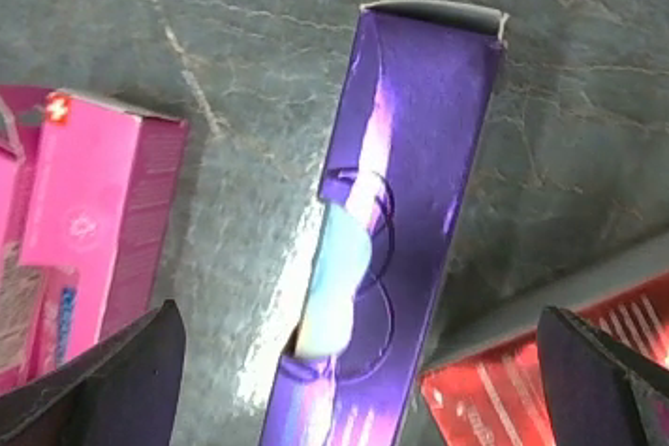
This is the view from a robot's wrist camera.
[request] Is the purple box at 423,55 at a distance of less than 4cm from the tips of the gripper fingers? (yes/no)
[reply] no
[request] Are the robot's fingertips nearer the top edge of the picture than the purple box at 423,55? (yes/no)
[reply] no
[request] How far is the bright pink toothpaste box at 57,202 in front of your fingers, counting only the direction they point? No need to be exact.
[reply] 9cm
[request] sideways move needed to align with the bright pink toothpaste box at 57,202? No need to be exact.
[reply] left: 10cm
